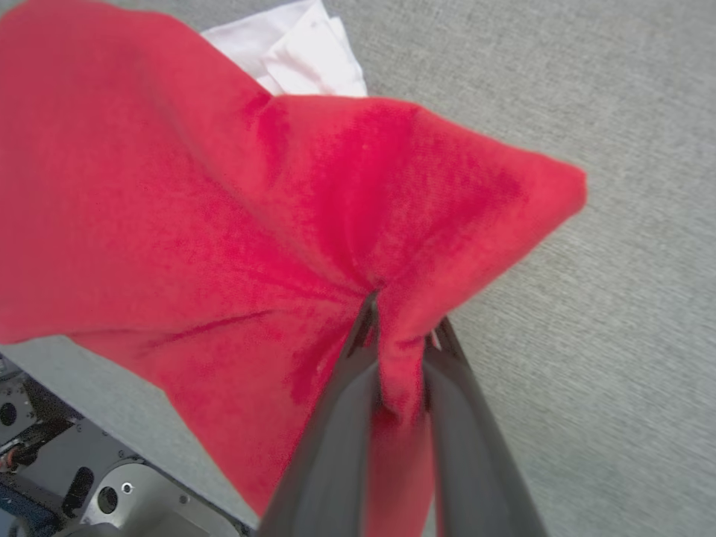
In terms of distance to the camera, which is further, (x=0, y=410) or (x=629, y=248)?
(x=0, y=410)

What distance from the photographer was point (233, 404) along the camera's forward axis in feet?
0.43

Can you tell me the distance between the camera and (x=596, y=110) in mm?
129

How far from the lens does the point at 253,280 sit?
0.12 m

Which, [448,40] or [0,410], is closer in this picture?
[448,40]

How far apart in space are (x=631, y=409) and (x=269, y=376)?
0.13 m

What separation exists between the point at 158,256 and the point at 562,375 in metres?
0.15

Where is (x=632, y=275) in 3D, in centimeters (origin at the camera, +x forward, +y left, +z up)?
(12.5, -10.0, -0.3)

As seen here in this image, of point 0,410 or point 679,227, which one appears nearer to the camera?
point 679,227

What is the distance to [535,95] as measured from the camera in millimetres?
133

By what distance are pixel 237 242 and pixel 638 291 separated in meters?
0.14

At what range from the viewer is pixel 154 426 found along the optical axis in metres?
0.17

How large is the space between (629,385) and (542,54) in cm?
12.9

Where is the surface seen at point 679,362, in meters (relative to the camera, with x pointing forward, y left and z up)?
(0.121, -0.115, -0.034)

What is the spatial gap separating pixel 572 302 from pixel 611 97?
0.259ft

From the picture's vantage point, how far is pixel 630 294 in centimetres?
12.5

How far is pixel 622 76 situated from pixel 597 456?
14.3 centimetres

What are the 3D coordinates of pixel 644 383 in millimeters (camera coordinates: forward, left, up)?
(123, -104, -42)

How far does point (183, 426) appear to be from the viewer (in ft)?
0.55

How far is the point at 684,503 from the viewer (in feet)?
0.39

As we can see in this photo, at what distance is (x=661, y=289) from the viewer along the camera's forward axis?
0.12 m
